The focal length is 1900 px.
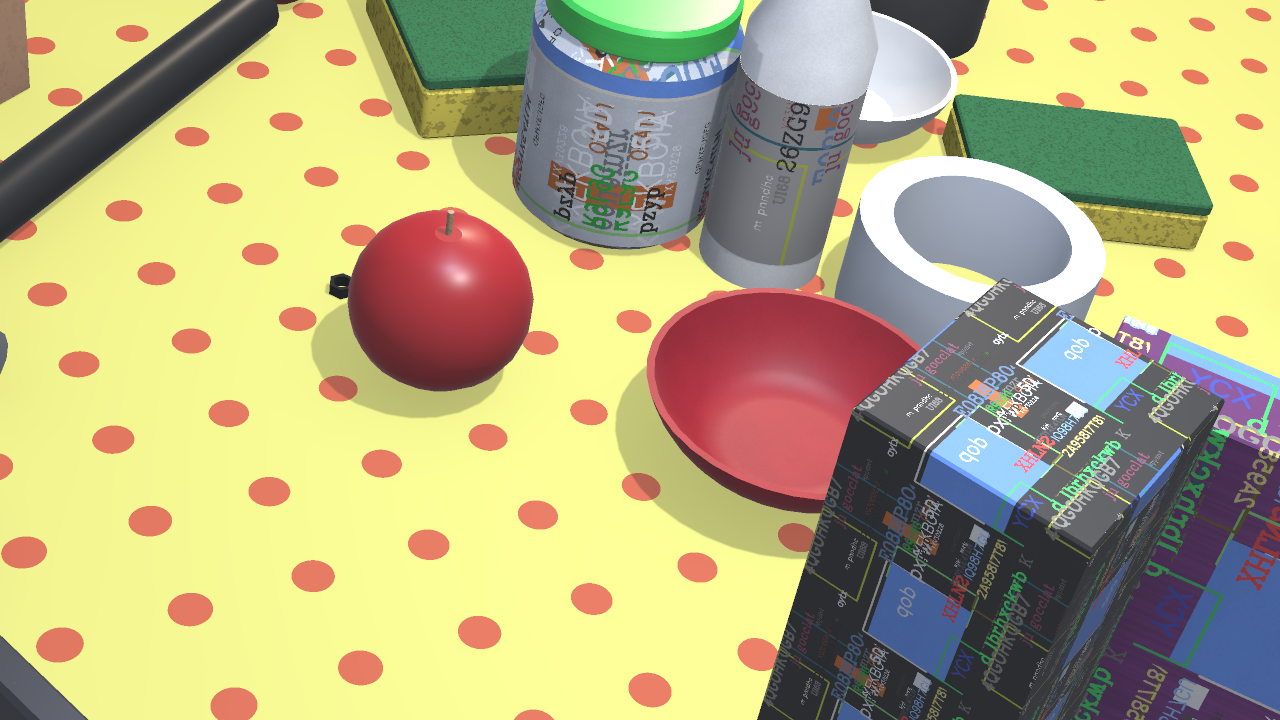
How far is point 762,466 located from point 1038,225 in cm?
18.4

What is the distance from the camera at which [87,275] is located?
2.487ft

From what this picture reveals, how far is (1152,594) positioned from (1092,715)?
5.8cm

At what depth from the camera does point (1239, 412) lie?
0.536m

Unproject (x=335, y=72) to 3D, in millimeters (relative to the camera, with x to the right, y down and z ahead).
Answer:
(-143, -135, 894)

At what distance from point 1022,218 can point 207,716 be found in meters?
0.413

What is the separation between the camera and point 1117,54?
1.024 meters

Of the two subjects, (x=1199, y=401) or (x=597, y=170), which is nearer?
(x=1199, y=401)

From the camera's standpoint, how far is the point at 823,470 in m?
0.733

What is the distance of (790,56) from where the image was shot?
746 mm

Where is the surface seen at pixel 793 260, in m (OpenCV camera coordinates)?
(0.065, -0.042, 0.809)

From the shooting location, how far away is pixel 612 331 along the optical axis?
2.567 feet

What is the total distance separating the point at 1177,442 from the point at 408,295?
1.010 ft

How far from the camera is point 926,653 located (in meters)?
0.502

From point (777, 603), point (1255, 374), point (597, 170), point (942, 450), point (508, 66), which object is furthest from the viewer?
point (508, 66)

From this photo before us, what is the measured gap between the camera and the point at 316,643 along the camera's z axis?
0.636 metres

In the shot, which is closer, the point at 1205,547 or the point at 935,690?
the point at 935,690
